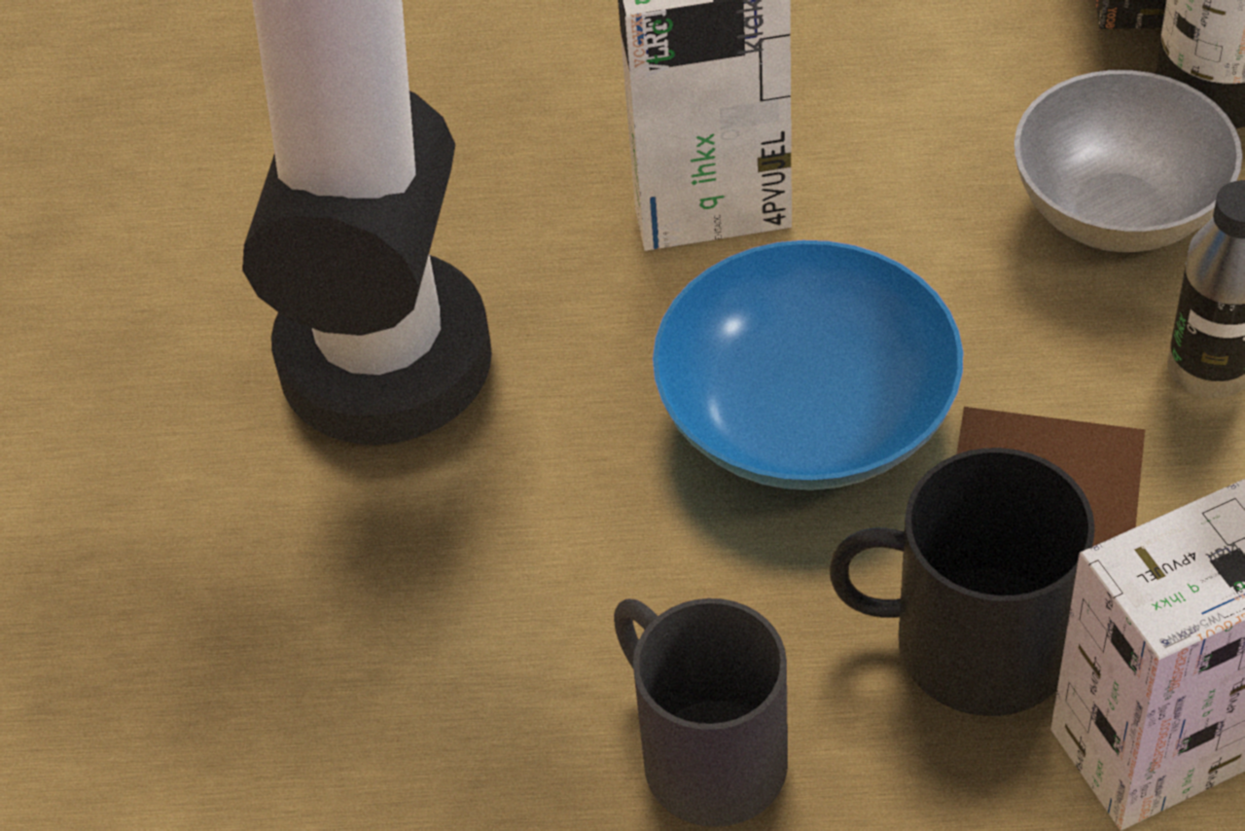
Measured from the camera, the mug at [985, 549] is 4.0 feet away.
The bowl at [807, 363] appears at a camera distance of 4.4 feet.
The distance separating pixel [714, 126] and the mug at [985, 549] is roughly 1.0 feet.
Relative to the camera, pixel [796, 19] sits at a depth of 5.0 feet.
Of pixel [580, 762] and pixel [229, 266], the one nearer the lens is pixel [580, 762].
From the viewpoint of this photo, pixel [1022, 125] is 4.5 feet away.
